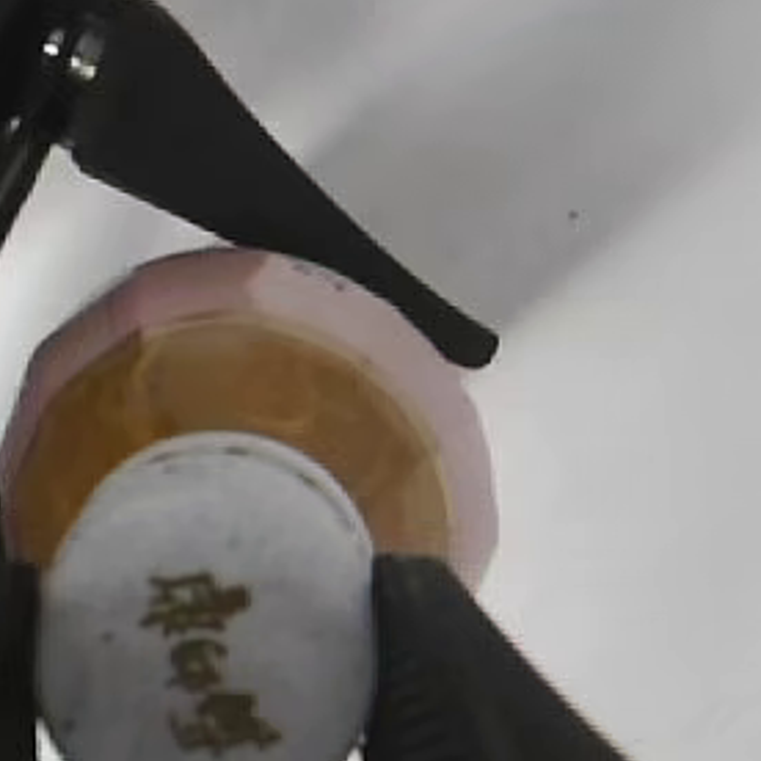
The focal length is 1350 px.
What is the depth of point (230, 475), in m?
0.108
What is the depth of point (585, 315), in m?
0.320
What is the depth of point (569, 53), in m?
0.312
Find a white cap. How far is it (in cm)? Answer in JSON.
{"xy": [205, 624], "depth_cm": 10.5}
